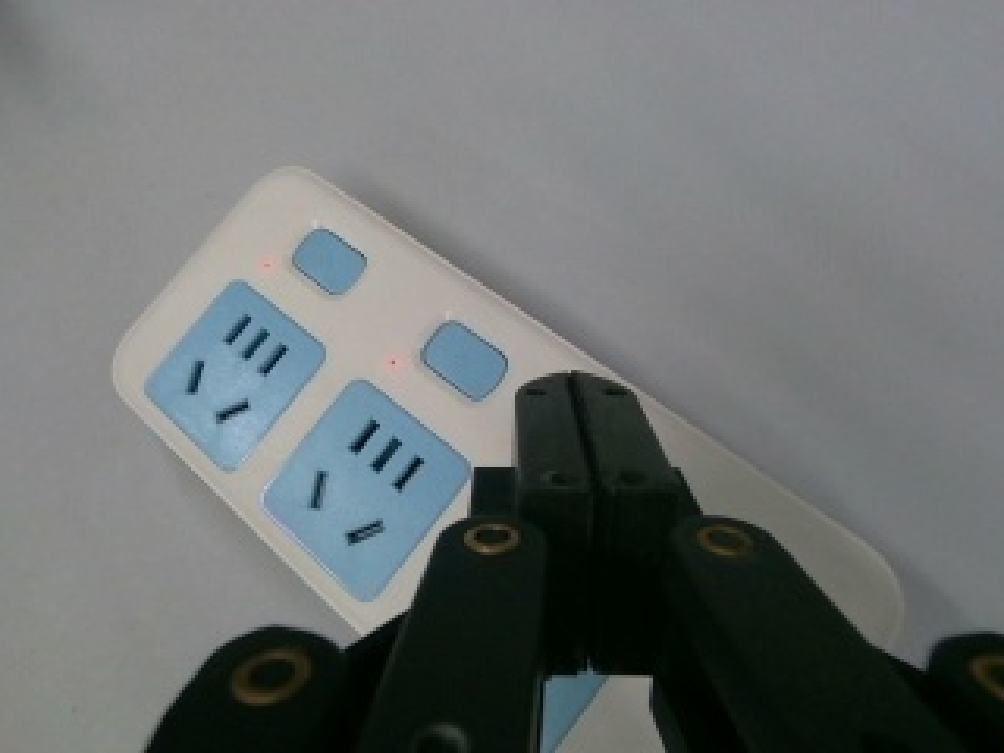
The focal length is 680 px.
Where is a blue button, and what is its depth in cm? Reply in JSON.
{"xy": [465, 356], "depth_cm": 14.2}
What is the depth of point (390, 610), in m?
0.129
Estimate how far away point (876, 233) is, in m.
0.158
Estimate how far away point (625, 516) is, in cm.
7.3
